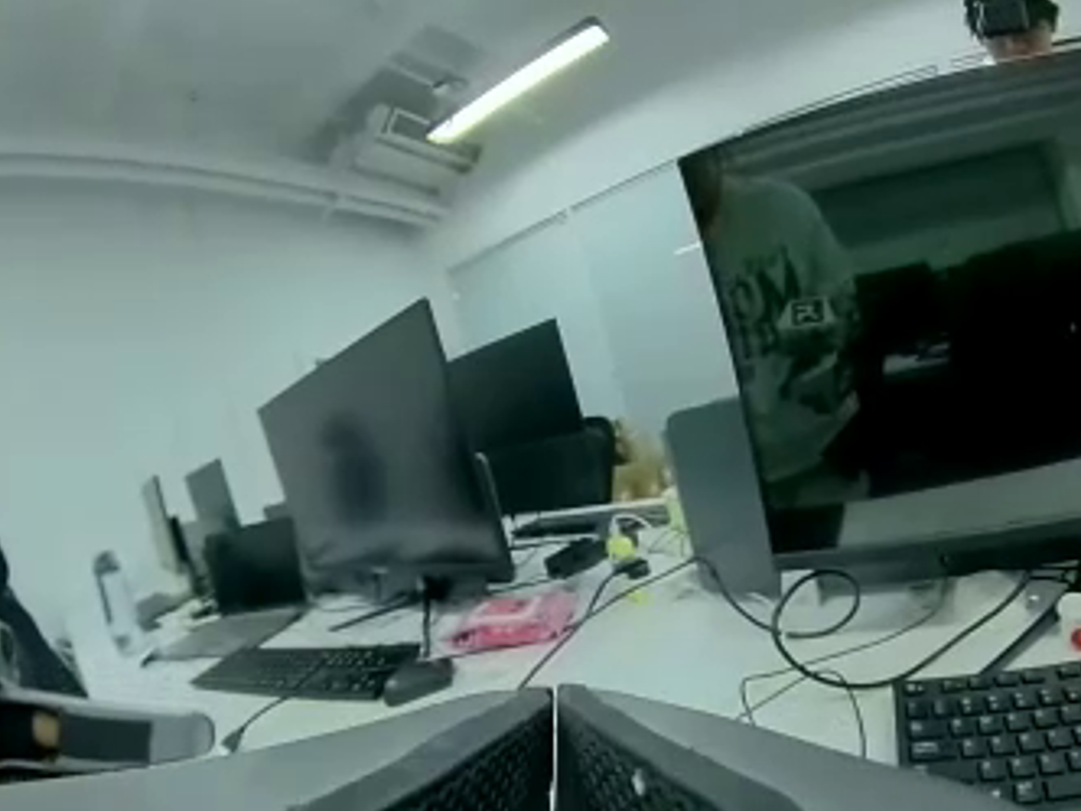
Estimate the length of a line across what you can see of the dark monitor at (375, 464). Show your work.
Actual size ≈ 34.8 cm
Endpoints: (340, 357), (412, 574)
Size in pixels = √((412 - 340)² + (574 - 357)²) = 229 px
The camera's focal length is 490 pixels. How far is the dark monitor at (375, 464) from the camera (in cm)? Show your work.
Distance from the camera = focal length · actual size / size in pixels = 490 · 34.8 / 229 = 74.5 cm
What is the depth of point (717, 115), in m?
2.449
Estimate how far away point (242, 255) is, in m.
2.710
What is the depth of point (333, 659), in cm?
67.0
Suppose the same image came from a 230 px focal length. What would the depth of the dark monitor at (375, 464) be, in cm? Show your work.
Distance from the camera = focal length · actual size / size in pixels = 230 · 34.8 / 229 = 35.0 cm
